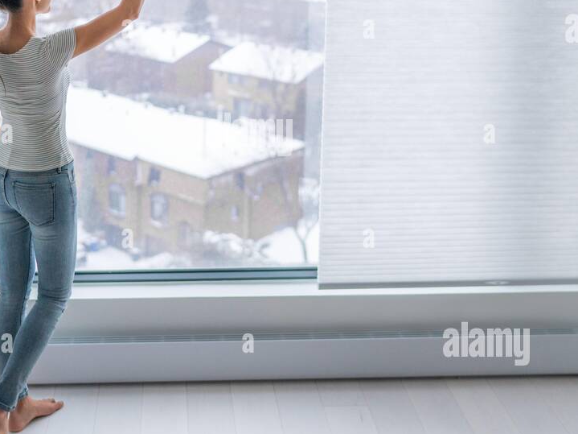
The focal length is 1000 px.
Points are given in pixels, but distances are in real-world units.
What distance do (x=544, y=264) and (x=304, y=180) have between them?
1020 mm

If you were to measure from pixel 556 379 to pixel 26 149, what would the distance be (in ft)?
7.64

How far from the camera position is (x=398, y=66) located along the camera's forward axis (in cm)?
378

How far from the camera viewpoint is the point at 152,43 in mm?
3875

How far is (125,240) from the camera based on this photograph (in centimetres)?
405

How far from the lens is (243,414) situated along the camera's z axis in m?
3.75

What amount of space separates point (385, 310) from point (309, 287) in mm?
323

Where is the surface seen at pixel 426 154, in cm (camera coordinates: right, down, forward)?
(53, -24, 388)

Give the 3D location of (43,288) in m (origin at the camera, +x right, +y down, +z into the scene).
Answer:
(-0.84, 0.24, 3.39)

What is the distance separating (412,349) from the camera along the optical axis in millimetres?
4067

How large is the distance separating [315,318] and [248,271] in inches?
13.3

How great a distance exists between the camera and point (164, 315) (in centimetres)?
398

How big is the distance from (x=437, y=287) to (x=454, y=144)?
592mm

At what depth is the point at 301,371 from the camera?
4.03m

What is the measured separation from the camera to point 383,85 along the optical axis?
149 inches

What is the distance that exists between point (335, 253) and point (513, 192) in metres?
0.74

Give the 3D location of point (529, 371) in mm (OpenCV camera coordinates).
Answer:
(980, 629, 4141)

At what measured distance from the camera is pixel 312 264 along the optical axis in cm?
418
